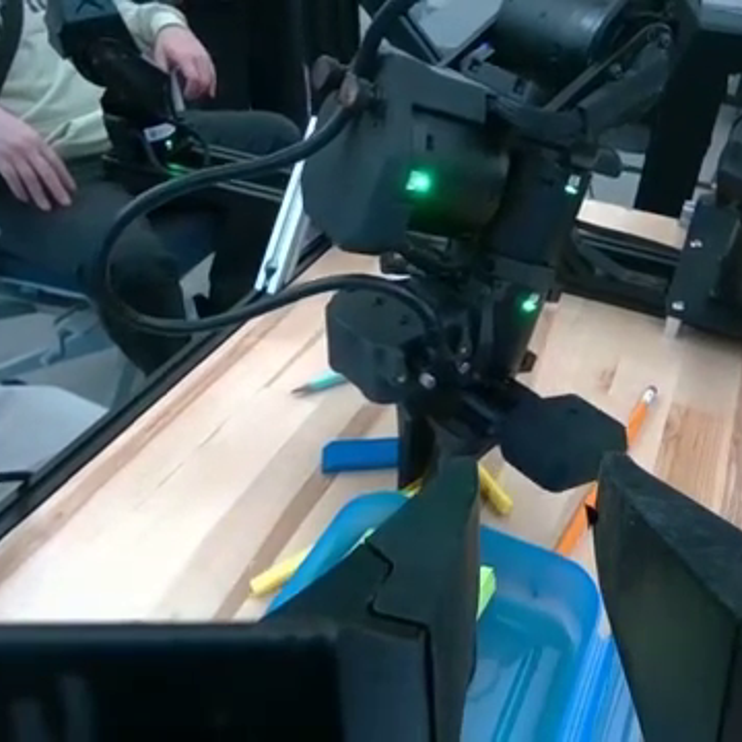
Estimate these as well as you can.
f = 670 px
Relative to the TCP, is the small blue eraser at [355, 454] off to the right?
no
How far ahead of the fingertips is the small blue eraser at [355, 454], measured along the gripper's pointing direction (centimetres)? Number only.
28.0
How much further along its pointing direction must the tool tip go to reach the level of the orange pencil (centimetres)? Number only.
24.1
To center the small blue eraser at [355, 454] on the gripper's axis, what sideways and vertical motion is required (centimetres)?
left by 8.4; down by 14.0
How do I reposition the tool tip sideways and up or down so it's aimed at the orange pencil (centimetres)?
right by 5.1; down by 16.9
